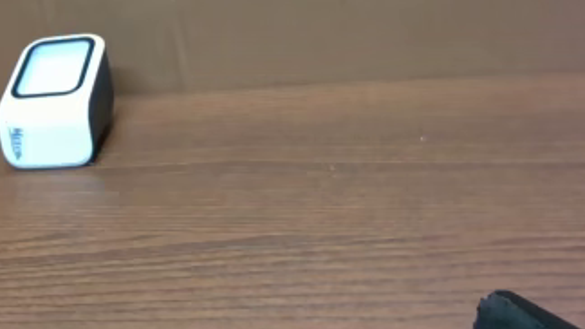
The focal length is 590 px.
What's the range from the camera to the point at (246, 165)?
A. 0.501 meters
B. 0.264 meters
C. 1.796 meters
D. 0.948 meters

A. 0.501 meters

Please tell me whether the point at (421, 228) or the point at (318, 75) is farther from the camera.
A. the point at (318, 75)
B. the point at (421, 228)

A. the point at (318, 75)

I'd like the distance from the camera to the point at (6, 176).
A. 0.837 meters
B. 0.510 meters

B. 0.510 meters

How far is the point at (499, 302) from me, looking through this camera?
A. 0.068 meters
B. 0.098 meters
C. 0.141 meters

B. 0.098 meters

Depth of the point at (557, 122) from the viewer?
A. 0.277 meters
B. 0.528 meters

B. 0.528 meters

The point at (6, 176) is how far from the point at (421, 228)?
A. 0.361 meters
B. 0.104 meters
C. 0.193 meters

A. 0.361 meters

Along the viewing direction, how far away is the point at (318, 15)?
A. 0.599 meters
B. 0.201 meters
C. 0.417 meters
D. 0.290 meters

A. 0.599 meters

